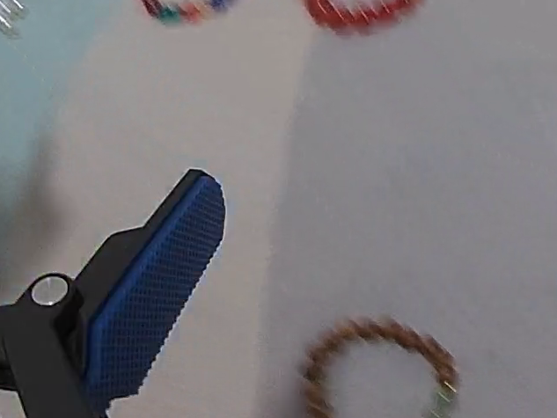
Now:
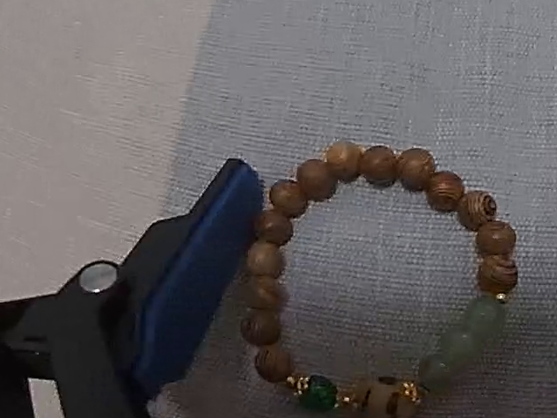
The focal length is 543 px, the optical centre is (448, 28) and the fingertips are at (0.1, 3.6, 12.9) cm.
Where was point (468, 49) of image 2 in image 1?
[431, 257]
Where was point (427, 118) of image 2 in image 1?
[409, 301]
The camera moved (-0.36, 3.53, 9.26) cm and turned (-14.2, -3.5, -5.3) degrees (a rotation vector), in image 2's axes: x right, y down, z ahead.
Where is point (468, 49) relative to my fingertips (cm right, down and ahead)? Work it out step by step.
In image 1: (431, 257)
Lens distortion: too large to triangulate
Depth by eye ≈ 13.1 cm
Right of the camera = (x − centre x) × depth / focal length = (468 − 448) × 13.1 / 543 = 0.5 cm
Down from the camera = (y − centre y) × depth / focal length = (49 − 28) × 13.1 / 543 = 0.5 cm
From the fingertips = (right, down, depth) − fingertips = (0.5, 0.5, 13.1) − (0.1, 3.6, 12.9) = (0.4, -3.1, 0.2) cm
If I closed now, would that point be between the fingertips? no
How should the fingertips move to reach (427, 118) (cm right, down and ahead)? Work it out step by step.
In image 1: (409, 301)
Lens distortion: too large to triangulate
Depth by eye ≈ 12.2 cm
Right of the camera = (x − centre x) × depth / focal length = (427 − 448) × 12.2 / 543 = -0.5 cm
Down from the camera = (y − centre y) × depth / focal length = (118 − 28) × 12.2 / 543 = 2.0 cm
From the fingertips = (right, down, depth) − fingertips = (-0.5, 2.0, 12.2) − (0.1, 3.6, 12.9) = (-0.6, -1.6, -0.7) cm
If I closed now, would that point be between the fingertips? maybe
